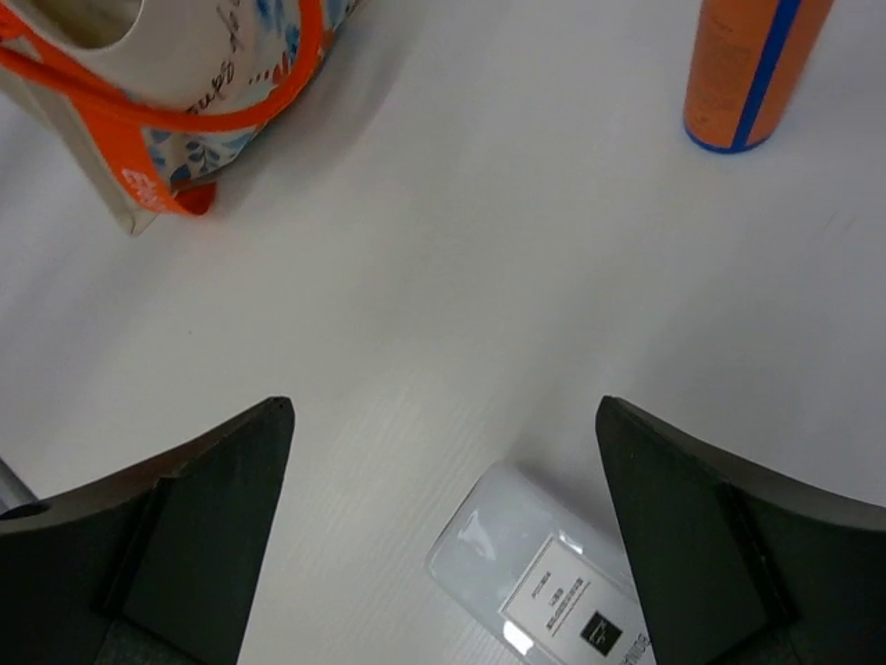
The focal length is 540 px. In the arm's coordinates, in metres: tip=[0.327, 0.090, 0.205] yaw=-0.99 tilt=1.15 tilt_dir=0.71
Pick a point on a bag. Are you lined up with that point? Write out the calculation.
Bag: at (155, 89)
Spot straight below the gripper: (538, 450)
Gap right in the image ≈ -0.172 m
Gap up in the image ≈ 0.184 m
Image right, in the arm's axes = (cos(yaw), sin(yaw)) = (cos(-0.99), sin(-0.99)) = (0.549, -0.836)
Image up, in the arm's axes = (-sin(yaw), cos(yaw)) = (0.836, 0.549)
Move = gap right × image right + gap up × image up = -0.172 × (0.549, -0.836) + 0.184 × (0.836, 0.549) = (0.059, 0.245) m
Goal = tip + move = (0.327, 0.090) + (0.059, 0.245) = (0.386, 0.335) m
Length of the move = √(0.059² + 0.245²) = 0.252 m
Lined up (within 0.02 m)? 0.252 ≥ 0.02, so no
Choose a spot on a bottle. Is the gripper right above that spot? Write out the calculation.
Bottle: at (755, 45)
Spot straight below the gripper: (538, 450)
Gap right in the image ≈ 0.122 m
Gap up in the image ≈ 0.171 m
Image right, in the arm's axes = (cos(yaw), sin(yaw)) = (cos(-0.99), sin(-0.99)) = (0.549, -0.836)
Image up, in the arm's axes = (-sin(yaw), cos(yaw)) = (0.836, 0.549)
Move = gap right × image right + gap up × image up = 0.122 × (0.549, -0.836) + 0.171 × (0.836, 0.549) = (0.210, -0.008) m
Goal = tip + move = (0.327, 0.090) + (0.210, -0.008) = (0.537, 0.082) m
Length of the move = √(0.210² + (-0.008)²) = 0.210 m
Lined up (within 0.02 m)? 0.210 ≥ 0.02, so no
